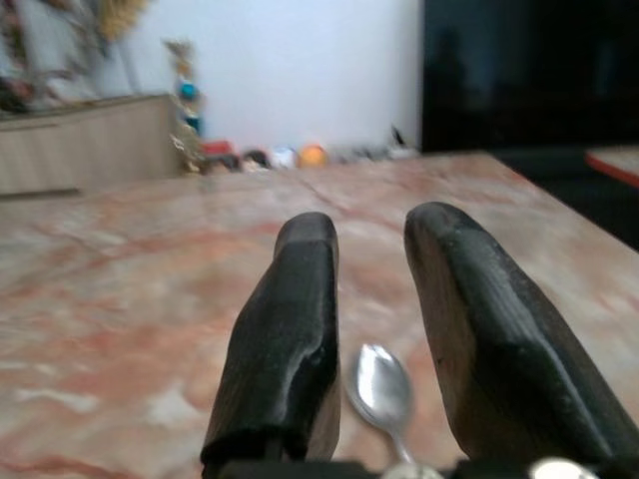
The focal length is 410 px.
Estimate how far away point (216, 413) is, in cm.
6.6
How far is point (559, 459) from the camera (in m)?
0.060
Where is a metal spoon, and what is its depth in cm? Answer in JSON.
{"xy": [382, 386], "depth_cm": 27.7}
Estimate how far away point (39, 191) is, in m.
1.008
